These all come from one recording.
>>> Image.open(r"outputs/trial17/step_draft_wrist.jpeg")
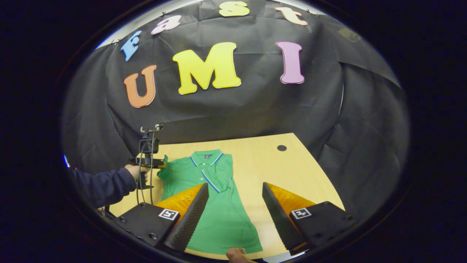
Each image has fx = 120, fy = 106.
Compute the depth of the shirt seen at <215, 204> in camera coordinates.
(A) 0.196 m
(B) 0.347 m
(B)

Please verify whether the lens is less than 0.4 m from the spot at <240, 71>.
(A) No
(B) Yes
(A)

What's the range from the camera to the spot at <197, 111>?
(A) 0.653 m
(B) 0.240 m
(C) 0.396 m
(A)

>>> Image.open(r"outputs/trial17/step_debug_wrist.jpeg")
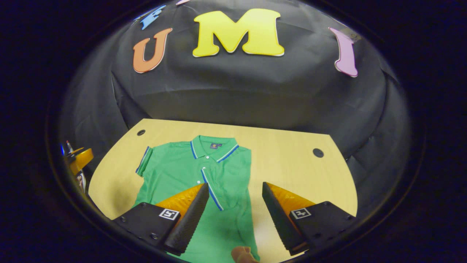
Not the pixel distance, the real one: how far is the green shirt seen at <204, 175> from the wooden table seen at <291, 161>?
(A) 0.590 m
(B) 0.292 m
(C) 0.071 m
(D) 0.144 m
(B)

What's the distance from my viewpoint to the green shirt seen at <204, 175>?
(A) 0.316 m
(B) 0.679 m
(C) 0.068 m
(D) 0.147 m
(A)

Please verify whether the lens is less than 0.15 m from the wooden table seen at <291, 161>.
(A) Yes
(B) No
(B)

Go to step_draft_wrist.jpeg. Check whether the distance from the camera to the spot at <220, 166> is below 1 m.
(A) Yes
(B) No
(A)

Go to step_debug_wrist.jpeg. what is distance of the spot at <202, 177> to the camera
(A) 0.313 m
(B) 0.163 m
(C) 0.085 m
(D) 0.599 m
(A)

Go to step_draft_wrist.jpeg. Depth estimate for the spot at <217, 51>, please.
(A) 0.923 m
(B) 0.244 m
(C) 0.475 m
(C)

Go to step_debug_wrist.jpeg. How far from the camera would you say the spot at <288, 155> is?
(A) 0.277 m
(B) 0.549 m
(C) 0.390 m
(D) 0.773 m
(C)

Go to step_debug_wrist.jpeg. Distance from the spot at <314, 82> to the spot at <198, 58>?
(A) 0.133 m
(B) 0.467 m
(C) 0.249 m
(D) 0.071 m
(B)

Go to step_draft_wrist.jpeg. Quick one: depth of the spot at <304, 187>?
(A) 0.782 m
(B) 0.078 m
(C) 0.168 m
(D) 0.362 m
(D)

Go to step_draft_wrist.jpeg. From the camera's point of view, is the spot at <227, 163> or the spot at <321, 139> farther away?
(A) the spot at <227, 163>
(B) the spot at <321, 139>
(B)

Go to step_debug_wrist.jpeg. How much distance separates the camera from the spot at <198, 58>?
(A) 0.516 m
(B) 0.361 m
(B)

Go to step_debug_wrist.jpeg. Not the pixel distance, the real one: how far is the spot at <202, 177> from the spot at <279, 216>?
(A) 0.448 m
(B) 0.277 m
(B)

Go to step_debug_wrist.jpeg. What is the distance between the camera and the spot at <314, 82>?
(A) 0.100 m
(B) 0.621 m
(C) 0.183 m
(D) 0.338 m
(D)

